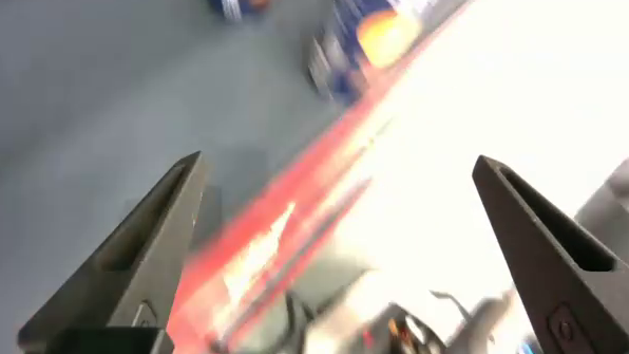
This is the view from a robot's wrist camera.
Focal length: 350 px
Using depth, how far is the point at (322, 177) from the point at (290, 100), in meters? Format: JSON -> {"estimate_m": 0.076}
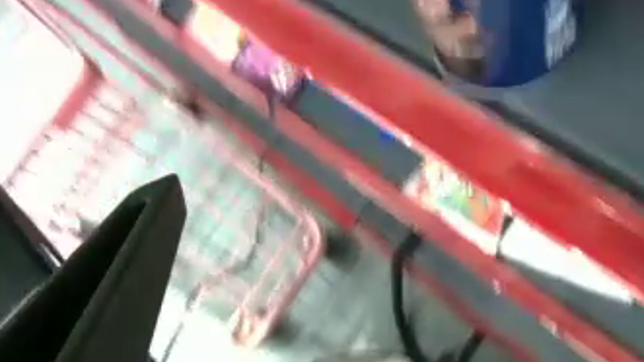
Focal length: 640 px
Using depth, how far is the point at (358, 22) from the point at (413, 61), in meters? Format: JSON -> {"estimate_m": 0.038}
